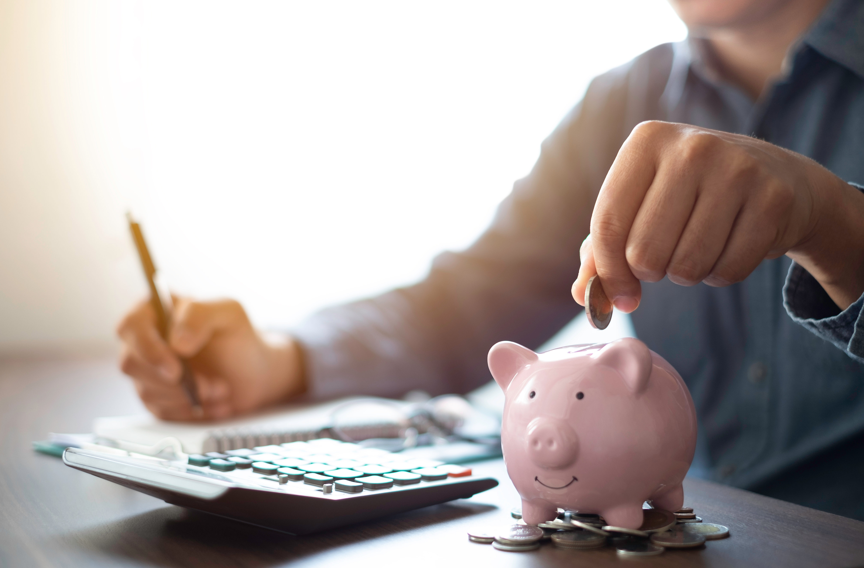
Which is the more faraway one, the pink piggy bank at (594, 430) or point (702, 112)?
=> I'd go with point (702, 112).
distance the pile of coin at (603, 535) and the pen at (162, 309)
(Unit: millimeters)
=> That's roughly 388 mm.
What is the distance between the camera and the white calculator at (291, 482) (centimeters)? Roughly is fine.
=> Depth: 39 cm.
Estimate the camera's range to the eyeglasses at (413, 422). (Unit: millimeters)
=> Roughly 559 mm.
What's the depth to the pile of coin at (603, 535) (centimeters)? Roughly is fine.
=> Maybe 35 cm.
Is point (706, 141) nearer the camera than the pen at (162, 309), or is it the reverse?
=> Point (706, 141) is closer.
